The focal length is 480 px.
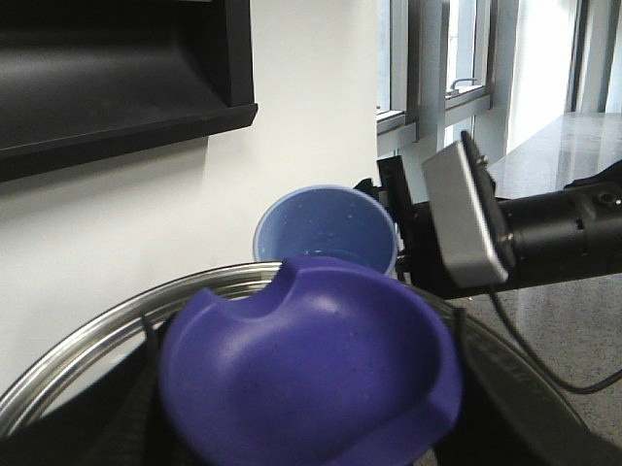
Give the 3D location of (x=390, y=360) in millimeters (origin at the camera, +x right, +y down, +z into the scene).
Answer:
(15, 28, 91)

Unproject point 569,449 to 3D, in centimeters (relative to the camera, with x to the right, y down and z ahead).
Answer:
(3.4, 3.1, 6.3)

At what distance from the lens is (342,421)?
0.084 metres

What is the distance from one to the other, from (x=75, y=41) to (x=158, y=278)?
0.246 meters

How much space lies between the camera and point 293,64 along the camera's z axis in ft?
2.133

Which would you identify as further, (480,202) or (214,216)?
(214,216)

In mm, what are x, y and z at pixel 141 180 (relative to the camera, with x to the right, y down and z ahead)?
(-171, -34, 483)

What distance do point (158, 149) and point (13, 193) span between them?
0.144 metres

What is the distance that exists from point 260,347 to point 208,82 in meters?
0.423

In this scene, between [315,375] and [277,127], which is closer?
[315,375]

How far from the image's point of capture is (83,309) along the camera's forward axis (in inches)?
17.80

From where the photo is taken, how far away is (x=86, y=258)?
44.7 cm

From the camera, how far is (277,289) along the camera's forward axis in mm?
100

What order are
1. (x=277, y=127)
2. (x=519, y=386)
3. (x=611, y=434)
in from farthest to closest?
(x=277, y=127) > (x=611, y=434) > (x=519, y=386)

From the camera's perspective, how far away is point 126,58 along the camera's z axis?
419 millimetres

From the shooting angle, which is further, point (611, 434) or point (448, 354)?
point (611, 434)

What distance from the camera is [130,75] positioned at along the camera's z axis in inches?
16.41

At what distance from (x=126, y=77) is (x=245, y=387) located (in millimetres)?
387

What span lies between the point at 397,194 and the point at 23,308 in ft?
1.069

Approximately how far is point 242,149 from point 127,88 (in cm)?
19.9

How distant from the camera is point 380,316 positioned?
0.315 ft

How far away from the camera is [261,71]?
0.599 metres

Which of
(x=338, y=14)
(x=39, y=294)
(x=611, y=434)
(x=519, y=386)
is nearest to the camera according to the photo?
(x=519, y=386)
